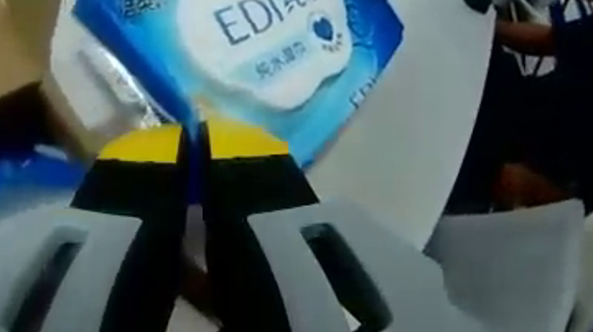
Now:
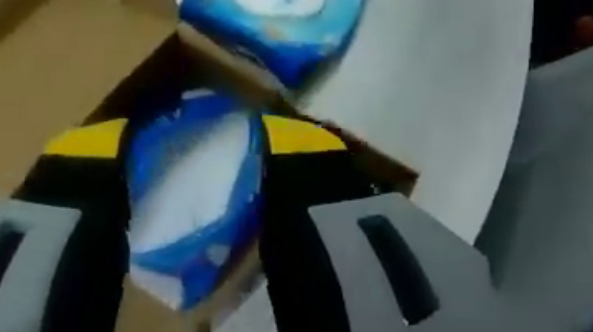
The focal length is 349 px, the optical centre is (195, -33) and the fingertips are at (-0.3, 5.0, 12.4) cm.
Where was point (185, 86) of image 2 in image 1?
[40, 139]
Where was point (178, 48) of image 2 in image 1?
[37, 101]
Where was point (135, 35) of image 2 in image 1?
[1, 65]
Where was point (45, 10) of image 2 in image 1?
out of view
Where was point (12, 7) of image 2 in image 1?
out of view
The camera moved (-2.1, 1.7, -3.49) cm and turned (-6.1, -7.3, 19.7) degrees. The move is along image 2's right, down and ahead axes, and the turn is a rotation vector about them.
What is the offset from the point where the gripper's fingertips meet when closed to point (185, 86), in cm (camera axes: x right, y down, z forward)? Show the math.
Same point in image 1: (40, 139)
Lens distortion: too large to triangulate
Depth by eye ≈ 20.5 cm
Right of the camera ≈ -0.6 cm
Down from the camera ≈ 7.3 cm
From the fingertips = (right, down, depth) - fingertips = (-0.6, 7.3, 20.5) - (-0.3, 5.0, 12.4) = (-0.3, 2.3, 8.1) cm
If I closed now, would that point be between the fingertips? no
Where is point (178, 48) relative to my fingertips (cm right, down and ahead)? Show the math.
Same point in image 1: (37, 101)
Lens distortion: too large to triangulate
Depth by eye ≈ 18.5 cm
Right of the camera = (x - centre x) * depth / focal length = (178 - 195) * 18.5 / 349 = -0.9 cm
Down from the camera = (y - centre y) * depth / focal length = (48 - (-33)) * 18.5 / 349 = 4.3 cm
From the fingertips = (right, down, depth) - fingertips = (-0.9, 4.3, 18.5) - (-0.3, 5.0, 12.4) = (-0.6, -0.7, 6.1) cm
If I closed now, would that point be between the fingertips? no
